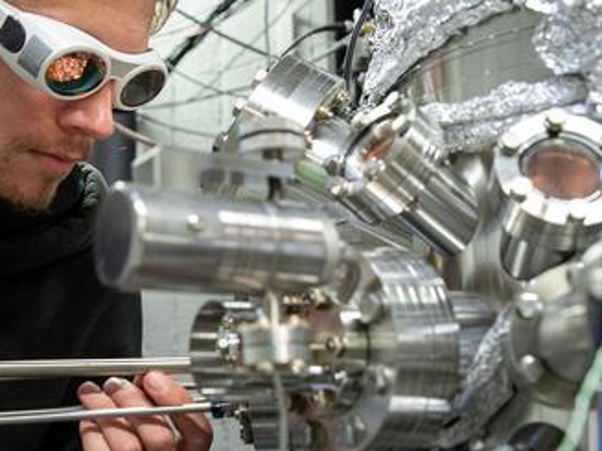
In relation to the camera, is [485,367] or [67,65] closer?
[485,367]

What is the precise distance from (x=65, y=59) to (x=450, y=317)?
1.88ft

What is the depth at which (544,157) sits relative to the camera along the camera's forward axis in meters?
0.63

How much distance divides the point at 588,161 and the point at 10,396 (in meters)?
0.80

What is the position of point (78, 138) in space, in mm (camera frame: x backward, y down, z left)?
(-1153, -96, 249)

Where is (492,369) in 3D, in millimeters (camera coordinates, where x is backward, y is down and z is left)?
(-611, 86, -115)

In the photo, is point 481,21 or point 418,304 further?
point 481,21

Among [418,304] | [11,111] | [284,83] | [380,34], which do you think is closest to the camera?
[418,304]

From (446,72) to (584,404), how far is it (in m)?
0.34

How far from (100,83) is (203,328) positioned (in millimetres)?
433

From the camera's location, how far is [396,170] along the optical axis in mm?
641

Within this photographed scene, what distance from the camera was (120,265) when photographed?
1.66 ft

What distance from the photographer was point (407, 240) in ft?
2.35

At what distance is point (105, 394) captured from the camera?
943mm

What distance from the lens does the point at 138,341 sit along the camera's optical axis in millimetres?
1416

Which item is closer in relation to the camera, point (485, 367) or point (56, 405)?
point (485, 367)

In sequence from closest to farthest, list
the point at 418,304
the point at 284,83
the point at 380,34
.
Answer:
the point at 418,304, the point at 284,83, the point at 380,34

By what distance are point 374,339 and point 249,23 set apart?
1.96 m

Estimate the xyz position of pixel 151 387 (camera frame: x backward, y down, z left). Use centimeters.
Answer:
(-94, 15, 14)

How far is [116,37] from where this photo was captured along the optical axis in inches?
44.4

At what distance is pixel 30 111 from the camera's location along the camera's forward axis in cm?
116

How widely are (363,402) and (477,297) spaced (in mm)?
142

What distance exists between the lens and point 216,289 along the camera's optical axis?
541mm
